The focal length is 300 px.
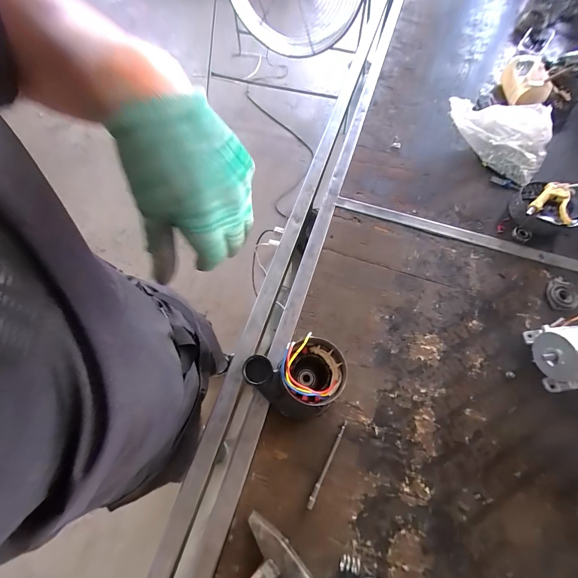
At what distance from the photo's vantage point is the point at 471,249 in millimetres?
696

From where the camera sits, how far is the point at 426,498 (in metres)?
0.499

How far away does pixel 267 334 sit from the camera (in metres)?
1.338

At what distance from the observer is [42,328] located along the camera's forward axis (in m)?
0.200

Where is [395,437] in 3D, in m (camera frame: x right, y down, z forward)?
(0.191, 0.268, 0.536)

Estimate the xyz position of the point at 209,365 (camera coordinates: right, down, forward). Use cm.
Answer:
(-17.0, 16.3, 63.2)

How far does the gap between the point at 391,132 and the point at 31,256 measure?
2.954 ft

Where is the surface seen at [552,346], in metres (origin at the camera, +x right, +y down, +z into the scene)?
(0.473, 0.104, 0.534)

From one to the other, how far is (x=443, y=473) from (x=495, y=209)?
24.07 inches

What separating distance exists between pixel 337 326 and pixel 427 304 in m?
0.205

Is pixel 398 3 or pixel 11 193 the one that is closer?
pixel 11 193

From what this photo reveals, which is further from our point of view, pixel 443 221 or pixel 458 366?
pixel 443 221

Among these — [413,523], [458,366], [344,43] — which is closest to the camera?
[413,523]

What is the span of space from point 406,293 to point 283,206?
1.111 meters

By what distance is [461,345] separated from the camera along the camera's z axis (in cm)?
60.6

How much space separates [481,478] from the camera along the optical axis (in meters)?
0.511

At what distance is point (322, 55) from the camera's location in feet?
6.161

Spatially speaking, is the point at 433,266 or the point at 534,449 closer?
the point at 534,449

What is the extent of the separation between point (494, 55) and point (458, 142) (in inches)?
20.44

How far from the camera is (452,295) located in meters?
0.651

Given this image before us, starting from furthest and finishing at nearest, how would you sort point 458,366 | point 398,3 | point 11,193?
point 398,3, point 458,366, point 11,193

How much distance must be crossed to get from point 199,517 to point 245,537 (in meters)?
0.797

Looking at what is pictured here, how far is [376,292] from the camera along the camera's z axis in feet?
2.143
